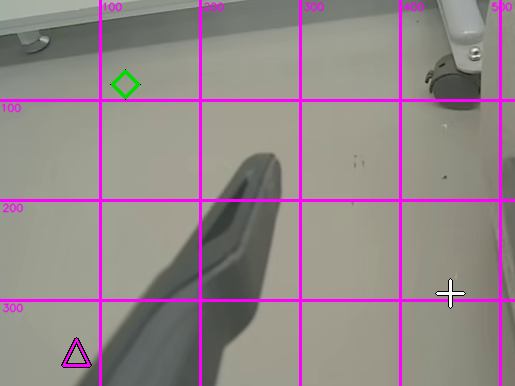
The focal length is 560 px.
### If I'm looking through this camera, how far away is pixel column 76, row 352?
Approximately 0.516 metres.

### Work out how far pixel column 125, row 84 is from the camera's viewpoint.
Approximately 0.739 metres.

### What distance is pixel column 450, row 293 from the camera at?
Approximately 0.445 metres.

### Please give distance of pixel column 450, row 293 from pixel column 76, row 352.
Approximately 0.315 metres.

